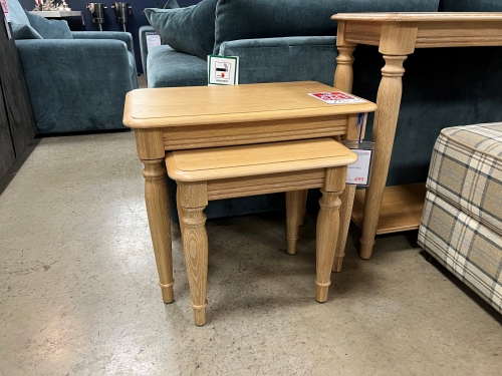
> Please tell me how long the table top at (230, 103) is. Report lengths in meters.
around 0.62 metres
> For the sofa back cushion at (49, 27) and the white label card at (336, 97), which is farther from the camera?
the sofa back cushion
> dist the table top at (230, 103) to the white label card at (336, 97)? Report lengths in meters.
around 0.28 metres
> What's the range from the camera to the table top at (230, 103)? Report lengths in meters.
around 1.34 metres
